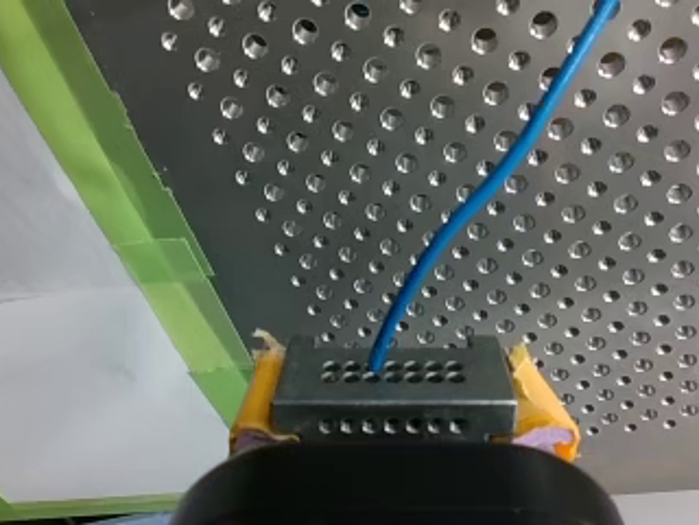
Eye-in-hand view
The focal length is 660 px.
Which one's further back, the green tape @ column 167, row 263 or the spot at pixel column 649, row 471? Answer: the spot at pixel column 649, row 471
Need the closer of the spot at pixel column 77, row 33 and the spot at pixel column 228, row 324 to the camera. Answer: the spot at pixel column 77, row 33
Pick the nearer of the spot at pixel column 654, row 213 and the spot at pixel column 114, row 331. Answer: the spot at pixel column 654, row 213
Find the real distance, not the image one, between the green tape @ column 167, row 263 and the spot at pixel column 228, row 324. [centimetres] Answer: roughly 4.7cm
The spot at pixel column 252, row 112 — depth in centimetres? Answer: roughly 26.4cm
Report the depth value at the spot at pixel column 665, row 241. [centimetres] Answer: roughly 27.4cm
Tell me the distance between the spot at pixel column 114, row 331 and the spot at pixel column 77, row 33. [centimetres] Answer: roughly 17.1cm
